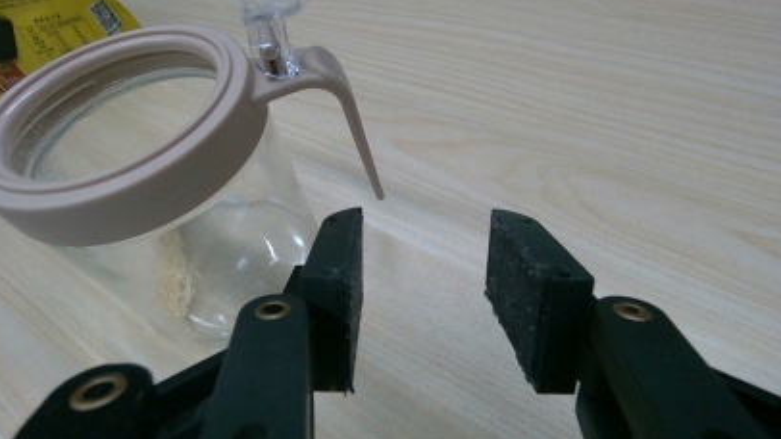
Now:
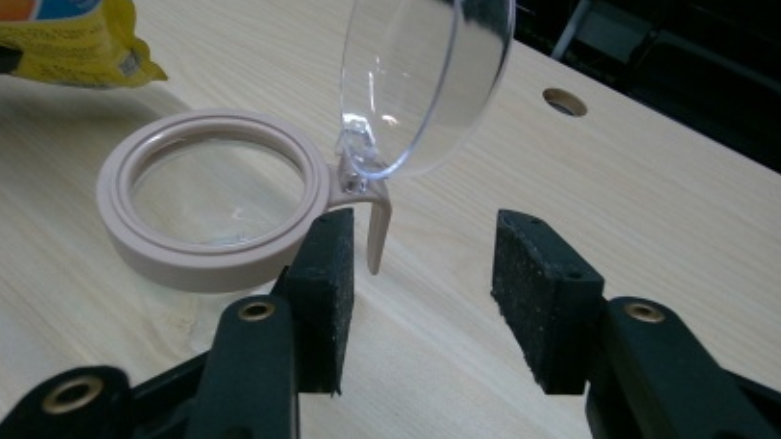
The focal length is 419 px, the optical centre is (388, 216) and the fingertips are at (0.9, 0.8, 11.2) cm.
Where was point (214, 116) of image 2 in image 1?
[119, 43]
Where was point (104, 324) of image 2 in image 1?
[106, 315]
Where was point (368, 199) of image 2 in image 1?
[309, 84]
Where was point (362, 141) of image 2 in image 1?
out of view
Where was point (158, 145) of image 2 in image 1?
[55, 94]
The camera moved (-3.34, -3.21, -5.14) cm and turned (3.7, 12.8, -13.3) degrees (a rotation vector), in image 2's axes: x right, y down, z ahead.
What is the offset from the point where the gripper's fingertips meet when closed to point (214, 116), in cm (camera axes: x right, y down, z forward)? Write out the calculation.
In image 1: (119, 43)
Lens distortion: small
Corrected for the turn = (119, 43) rotated by (-3.7, -12.8, 13.3) degrees = (31, -31)
Shift in x = 31 - 214 = -183 px
Pixels from centre = 31 - 388 = -357 px
Depth = (focal length * move right - pixels from centre * move ahead) / shift = (419 * (-3.34) - (-357) * (-5.14)) / (-183) = (-1399.46 - 1834.98) / (-183) = -3234.44 / (-183) = 17.7 cm
Right of the camera = (x - centre x) * depth / focal length = (214 - 388) * 17.7 / 419 = -7.4 cm
Down from the camera = (y - centre y) * depth / focal length = (116 - 216) * 17.7 / 419 = -4.2 cm
Offset = (right, down, depth) - fingertips = (-7.4, -4.2, 17.7) - (0.9, 0.8, 11.2) = (-8.3, -5.0, 6.5) cm
Is that point where the fingertips would close? no
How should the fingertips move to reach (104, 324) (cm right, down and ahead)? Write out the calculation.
In image 1: (106, 315)
Lens distortion: small
Corrected for the turn = (106, 315) rotated by (-3.7, -12.8, 13.3) degrees = (-87, 272)
Shift in x = -87 - 104 = -191 px
Pixels from centre = -87 - 388 = -475 px
Depth = (focal length * move right - pixels from centre * move ahead) / shift = (419 * (-3.34) - (-475) * (-5.14)) / (-191) = (-1399.46 - 2441.5) / (-191) = -3840.96 / (-191) = 20.1 cm
Right of the camera: about -13.8 cm
Down from the camera: about 5.2 cm
Offset = (right, down, depth) - fingertips = (-13.8, 5.2, 20.1) - (0.9, 0.8, 11.2) = (-14.7, 4.4, 8.9) cm
Is that point where the fingertips would close? no
